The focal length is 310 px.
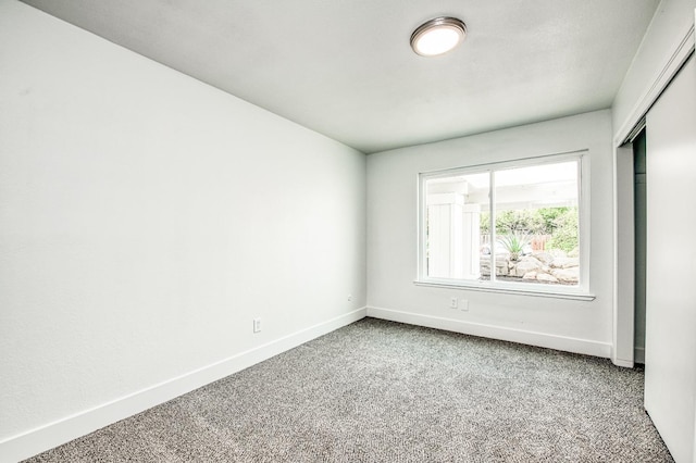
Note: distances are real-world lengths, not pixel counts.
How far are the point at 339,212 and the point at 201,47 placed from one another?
2.36 m

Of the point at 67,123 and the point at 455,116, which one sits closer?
the point at 67,123

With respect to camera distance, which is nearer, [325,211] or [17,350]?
[17,350]

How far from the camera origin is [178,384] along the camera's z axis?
2295 millimetres

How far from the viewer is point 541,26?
5.96 feet

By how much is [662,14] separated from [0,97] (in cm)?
344

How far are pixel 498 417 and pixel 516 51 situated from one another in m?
2.38

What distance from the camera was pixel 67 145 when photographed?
182 cm

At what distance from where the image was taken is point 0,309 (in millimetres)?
1586

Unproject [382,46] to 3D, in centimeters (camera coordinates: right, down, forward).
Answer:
(22, -119, 200)

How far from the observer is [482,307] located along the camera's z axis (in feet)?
11.9

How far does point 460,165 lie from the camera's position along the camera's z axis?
3799 mm

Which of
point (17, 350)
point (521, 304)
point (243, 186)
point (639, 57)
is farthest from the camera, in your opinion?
point (521, 304)

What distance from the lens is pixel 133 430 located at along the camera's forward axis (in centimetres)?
187

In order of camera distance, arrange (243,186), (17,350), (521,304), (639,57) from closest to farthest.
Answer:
1. (17,350)
2. (639,57)
3. (243,186)
4. (521,304)

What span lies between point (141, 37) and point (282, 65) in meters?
0.86

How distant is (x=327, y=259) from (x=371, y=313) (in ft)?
3.89

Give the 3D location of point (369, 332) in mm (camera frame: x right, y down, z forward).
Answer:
(256, 1215, 3775)

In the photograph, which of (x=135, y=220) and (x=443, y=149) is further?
(x=443, y=149)

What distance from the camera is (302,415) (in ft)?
6.62

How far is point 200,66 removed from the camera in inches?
89.7

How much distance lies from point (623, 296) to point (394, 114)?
8.67 ft

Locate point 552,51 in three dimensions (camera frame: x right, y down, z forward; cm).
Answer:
(135, -119, 206)
